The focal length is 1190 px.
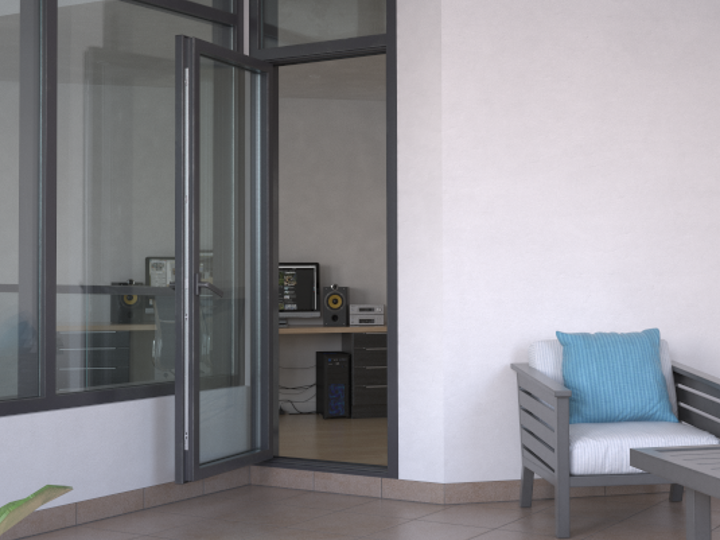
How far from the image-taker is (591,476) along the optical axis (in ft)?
15.8

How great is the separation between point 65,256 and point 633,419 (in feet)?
8.43

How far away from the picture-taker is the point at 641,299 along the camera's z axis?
5724 mm

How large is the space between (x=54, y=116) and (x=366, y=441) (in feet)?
13.2

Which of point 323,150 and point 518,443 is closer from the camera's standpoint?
point 518,443

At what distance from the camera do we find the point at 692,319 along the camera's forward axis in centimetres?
577

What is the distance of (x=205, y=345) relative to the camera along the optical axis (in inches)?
221

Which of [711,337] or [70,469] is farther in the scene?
[711,337]

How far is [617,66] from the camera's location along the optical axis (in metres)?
5.71

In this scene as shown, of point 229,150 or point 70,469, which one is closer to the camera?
point 70,469

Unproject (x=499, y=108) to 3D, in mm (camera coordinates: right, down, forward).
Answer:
(662, -764, 5597)

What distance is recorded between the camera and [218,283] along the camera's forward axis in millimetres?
5719

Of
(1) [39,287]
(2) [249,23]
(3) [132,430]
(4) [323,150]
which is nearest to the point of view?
(1) [39,287]

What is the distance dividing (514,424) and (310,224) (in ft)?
16.4

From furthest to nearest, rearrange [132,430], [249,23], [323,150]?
[323,150] > [249,23] > [132,430]

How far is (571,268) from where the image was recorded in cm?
566

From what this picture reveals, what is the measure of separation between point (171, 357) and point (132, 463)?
560mm

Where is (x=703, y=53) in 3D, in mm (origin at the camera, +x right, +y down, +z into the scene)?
(1701, -1075, 5794)

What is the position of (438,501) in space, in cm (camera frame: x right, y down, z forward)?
(36, 107, 555)

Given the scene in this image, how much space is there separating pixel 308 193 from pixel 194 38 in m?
4.90

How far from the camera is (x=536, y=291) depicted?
5.63 m

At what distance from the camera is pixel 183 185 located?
545 centimetres

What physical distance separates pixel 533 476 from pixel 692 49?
2.23 m
